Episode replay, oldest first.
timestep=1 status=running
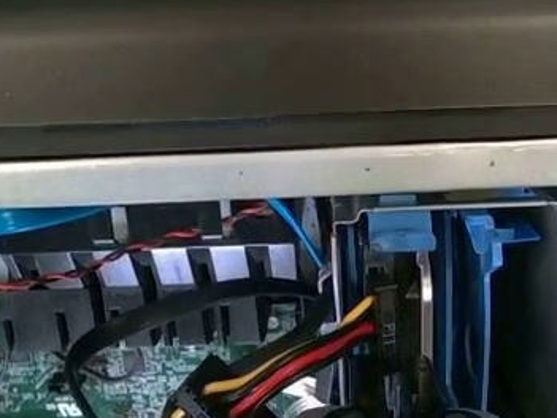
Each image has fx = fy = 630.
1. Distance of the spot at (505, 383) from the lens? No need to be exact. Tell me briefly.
238 millimeters from the camera.
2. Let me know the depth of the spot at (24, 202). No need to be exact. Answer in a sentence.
It's roughly 150 millimeters from the lens.
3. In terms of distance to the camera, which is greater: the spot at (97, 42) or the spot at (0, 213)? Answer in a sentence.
The spot at (0, 213) is farther.
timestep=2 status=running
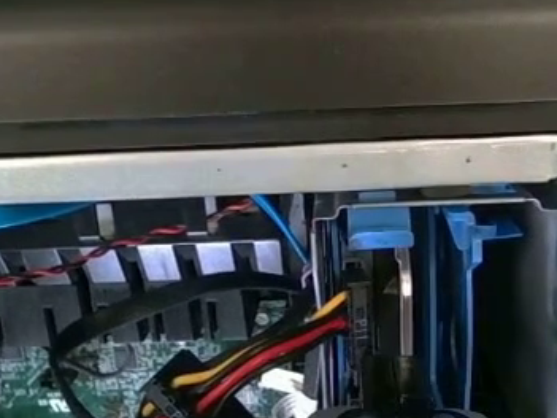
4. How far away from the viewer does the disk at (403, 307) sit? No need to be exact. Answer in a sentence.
It's about 169 millimeters away.
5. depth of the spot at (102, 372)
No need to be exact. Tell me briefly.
338 millimeters or so.
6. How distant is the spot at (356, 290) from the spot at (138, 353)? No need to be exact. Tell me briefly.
Just about 200 millimeters.
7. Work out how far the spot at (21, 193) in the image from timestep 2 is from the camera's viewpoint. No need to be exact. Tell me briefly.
Roughly 151 millimeters from the viewpoint.
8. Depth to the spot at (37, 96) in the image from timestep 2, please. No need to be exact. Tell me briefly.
Roughly 142 millimeters.
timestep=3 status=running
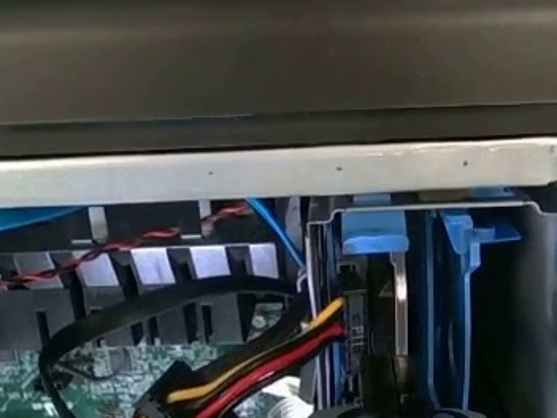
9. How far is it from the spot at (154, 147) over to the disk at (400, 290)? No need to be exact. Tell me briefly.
Best guess: 74 millimeters.
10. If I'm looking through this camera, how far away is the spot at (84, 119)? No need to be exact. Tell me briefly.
Around 139 millimeters.
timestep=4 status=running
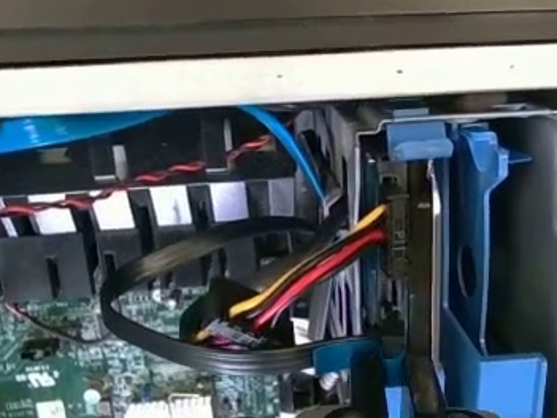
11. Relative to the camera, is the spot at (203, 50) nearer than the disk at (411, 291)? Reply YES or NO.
YES.
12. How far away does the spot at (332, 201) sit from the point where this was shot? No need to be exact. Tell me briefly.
Roughly 205 millimeters.
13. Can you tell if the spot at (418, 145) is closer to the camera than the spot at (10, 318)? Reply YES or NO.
YES.
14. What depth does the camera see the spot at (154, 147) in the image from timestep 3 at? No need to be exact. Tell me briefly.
Close to 141 millimeters.
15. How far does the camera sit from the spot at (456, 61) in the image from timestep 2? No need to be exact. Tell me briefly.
132 millimeters, roughly.
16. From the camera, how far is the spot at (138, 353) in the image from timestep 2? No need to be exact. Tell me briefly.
Estimated at 335 millimeters.
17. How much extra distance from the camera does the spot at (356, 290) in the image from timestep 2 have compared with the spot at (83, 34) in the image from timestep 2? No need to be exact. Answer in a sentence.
The gap is 27 millimeters.
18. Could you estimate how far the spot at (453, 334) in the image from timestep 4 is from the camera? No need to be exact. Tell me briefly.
About 210 millimeters.
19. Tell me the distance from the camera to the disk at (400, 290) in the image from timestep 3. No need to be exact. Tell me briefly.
Somewhere near 167 millimeters.
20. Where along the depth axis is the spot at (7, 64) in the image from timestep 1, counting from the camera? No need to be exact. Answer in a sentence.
Its depth is about 140 millimeters.
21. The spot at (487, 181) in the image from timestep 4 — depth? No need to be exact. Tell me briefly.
Estimated at 188 millimeters.
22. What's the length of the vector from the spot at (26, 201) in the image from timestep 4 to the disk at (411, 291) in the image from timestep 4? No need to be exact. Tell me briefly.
Approximately 137 millimeters.
